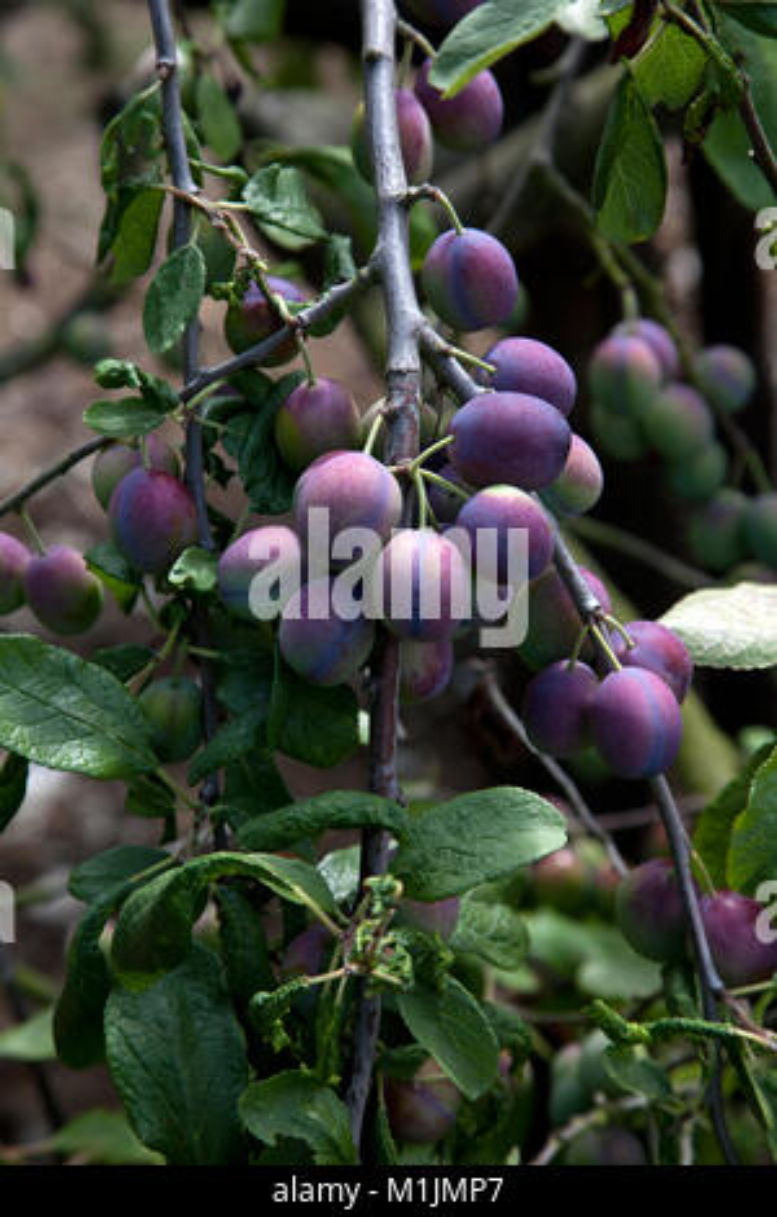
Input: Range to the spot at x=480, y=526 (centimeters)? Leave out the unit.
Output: 73.1
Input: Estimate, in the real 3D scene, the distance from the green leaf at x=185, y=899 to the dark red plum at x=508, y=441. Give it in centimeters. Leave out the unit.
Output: 19.0
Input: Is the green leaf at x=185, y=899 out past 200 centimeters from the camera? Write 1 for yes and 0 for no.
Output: 0
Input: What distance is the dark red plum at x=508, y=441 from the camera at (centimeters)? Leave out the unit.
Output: 74.0
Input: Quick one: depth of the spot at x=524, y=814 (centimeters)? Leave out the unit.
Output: 74.6
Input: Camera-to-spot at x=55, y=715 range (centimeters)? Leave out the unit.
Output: 79.9
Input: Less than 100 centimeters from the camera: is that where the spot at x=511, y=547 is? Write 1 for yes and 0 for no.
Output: 1
